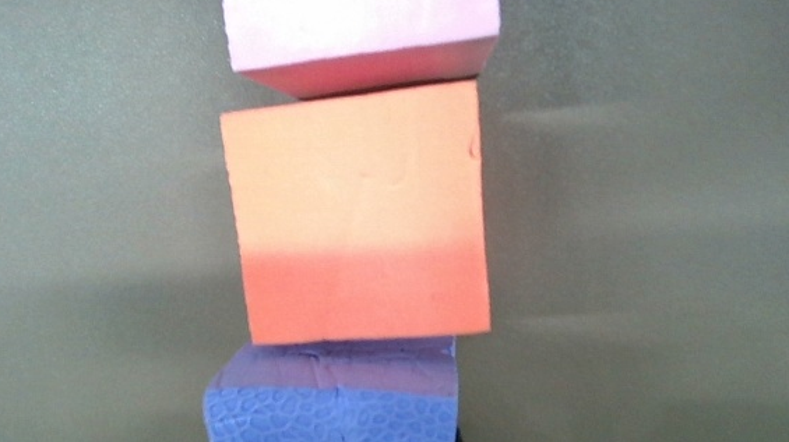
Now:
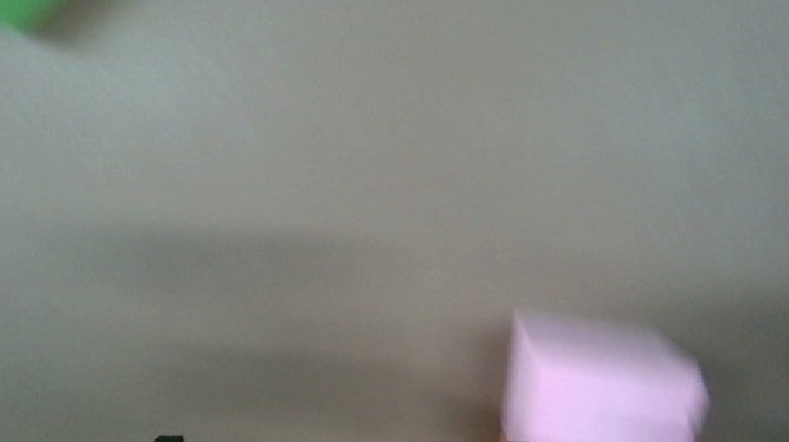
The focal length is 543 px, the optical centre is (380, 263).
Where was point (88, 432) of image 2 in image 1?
out of view
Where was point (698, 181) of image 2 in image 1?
out of view
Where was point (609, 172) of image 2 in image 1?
out of view
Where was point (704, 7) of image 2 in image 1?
out of view
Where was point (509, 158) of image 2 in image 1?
out of view
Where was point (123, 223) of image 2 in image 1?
out of view
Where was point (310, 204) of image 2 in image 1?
out of view
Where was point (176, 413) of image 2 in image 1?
out of view
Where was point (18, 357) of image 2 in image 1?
out of view
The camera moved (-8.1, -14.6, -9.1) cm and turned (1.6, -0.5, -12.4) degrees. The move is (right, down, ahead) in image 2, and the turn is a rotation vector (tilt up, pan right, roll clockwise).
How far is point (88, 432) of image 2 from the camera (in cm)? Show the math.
Match in image 1: out of view, so can't triangulate
Estimated depth ≈ 31.4 cm
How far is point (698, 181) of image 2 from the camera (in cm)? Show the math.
Match in image 1: out of view, so can't triangulate
Estimated depth ≈ 24.5 cm
